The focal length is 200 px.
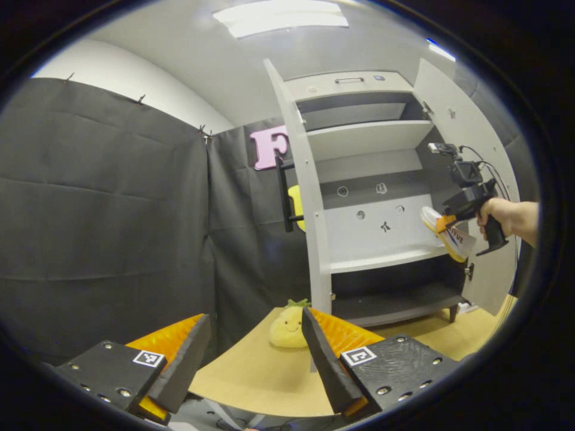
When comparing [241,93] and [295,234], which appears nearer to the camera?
[295,234]

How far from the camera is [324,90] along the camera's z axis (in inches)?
21.18

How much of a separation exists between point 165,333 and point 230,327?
53.39 inches

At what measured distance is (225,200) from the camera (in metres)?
1.319

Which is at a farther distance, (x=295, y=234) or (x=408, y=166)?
(x=295, y=234)

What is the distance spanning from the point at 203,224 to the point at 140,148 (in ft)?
2.454

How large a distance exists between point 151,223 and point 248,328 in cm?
101.4

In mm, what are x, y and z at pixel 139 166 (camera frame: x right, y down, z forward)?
(-832, -334, 831)

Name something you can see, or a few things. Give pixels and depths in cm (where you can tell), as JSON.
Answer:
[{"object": "yellow pineapple plush toy", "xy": [288, 328], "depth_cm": 56.9}, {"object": "cabinet", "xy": [378, 259]}, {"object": "wooden table", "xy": [253, 377]}]

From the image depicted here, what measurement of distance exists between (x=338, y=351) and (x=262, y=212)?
3.790 ft

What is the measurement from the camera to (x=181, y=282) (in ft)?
3.113

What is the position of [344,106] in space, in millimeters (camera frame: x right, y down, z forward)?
(266, -521, 678)

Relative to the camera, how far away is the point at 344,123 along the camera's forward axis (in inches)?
31.00

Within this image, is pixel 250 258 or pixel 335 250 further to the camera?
pixel 250 258

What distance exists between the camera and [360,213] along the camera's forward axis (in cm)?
73.5

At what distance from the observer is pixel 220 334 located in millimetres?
1128

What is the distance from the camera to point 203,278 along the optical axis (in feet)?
3.667

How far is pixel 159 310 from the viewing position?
2.434 ft
